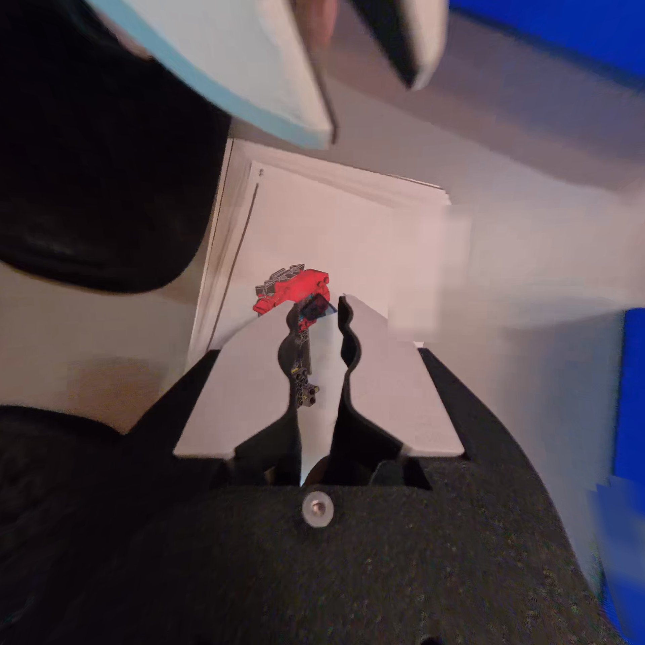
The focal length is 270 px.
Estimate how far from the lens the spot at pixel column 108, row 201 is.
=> around 13.9 cm
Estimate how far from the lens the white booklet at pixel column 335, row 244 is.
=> around 16.0 cm
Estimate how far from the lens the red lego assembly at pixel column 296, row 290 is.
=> around 16.1 cm
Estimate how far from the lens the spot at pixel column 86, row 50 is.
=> around 13.3 cm
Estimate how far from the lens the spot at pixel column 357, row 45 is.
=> around 15.4 cm
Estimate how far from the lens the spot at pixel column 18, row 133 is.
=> around 13.4 cm
